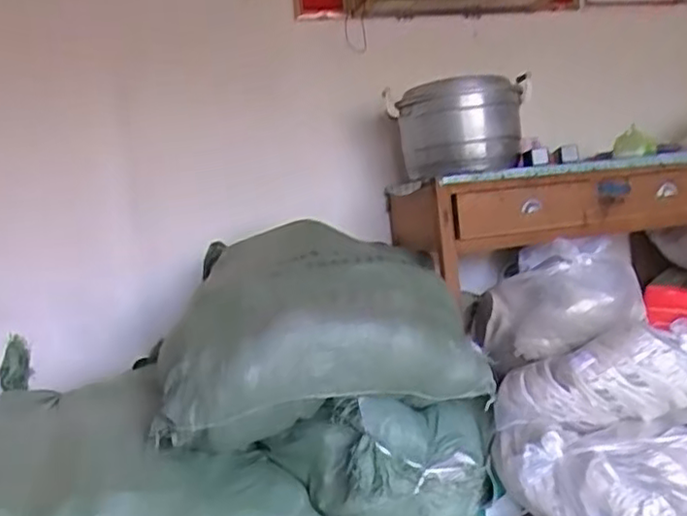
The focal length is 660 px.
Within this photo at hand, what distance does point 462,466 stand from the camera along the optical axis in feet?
4.82

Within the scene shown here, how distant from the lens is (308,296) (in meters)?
1.50

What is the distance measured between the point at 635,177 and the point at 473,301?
1.963 ft

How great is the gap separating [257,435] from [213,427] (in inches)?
5.11

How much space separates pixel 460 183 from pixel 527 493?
84.9 centimetres

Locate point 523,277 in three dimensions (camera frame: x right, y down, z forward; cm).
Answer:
(47.1, 5.2, 172.7)

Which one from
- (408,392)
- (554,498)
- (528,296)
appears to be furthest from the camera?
(528,296)

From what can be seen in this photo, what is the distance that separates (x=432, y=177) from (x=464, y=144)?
0.431ft

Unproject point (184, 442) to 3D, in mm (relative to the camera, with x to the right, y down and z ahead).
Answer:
(-348, 405, 1447)

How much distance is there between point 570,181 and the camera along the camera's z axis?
6.208 feet

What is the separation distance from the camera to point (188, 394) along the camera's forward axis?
144.2 centimetres

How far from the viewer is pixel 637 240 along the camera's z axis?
2373 millimetres

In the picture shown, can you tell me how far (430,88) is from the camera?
1.84 metres

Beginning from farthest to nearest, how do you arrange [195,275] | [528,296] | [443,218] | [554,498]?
[195,275], [443,218], [528,296], [554,498]

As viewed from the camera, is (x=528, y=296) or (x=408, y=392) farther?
(x=528, y=296)

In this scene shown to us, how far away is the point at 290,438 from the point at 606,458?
0.70 m

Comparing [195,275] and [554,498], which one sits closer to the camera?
[554,498]

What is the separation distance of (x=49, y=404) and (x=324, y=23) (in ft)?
4.45

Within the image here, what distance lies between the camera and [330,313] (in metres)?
1.48

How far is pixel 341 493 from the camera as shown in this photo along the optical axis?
143.6 centimetres

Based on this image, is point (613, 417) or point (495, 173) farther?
point (495, 173)

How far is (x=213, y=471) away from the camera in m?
1.47

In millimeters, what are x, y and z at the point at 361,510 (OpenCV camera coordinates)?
(39, 545, 1424)
